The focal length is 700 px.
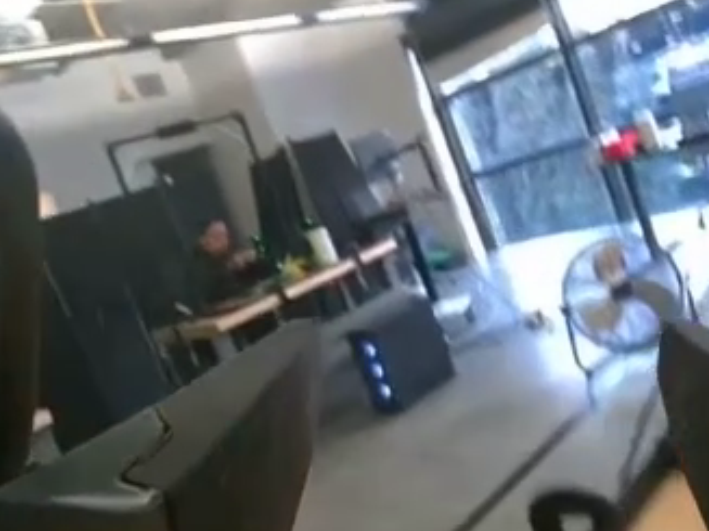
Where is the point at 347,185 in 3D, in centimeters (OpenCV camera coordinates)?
(-2.9, -48.8, 427.3)

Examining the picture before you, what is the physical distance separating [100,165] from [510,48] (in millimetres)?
2901

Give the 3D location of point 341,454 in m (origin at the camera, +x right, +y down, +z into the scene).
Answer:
(-0.054, 0.958, 3.667)

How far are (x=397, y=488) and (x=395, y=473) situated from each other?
0.506 feet

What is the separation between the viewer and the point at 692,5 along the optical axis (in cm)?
397.1

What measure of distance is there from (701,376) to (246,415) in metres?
0.058

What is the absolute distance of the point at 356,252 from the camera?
4.124 metres

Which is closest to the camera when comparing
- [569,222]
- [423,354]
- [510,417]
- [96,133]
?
[510,417]

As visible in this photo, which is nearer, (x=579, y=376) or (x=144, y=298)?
(x=579, y=376)

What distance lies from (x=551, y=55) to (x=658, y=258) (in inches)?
76.52

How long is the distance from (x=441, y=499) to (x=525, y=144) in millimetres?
3101

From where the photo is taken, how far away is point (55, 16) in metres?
4.275

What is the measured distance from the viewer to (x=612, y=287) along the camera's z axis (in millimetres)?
3424

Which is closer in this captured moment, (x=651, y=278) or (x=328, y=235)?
(x=651, y=278)

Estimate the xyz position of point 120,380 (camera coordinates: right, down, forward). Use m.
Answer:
(-1.194, 0.588, 3.827)

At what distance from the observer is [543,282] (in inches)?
185.82

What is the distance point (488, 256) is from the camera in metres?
5.328

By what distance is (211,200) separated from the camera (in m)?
4.679

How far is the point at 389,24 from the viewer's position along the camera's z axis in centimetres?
541.9

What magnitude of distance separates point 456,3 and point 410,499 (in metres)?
3.775

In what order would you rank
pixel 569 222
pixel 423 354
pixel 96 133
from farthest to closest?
pixel 569 222 → pixel 96 133 → pixel 423 354

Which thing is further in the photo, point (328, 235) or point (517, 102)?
point (517, 102)

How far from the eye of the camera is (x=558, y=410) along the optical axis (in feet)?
10.188
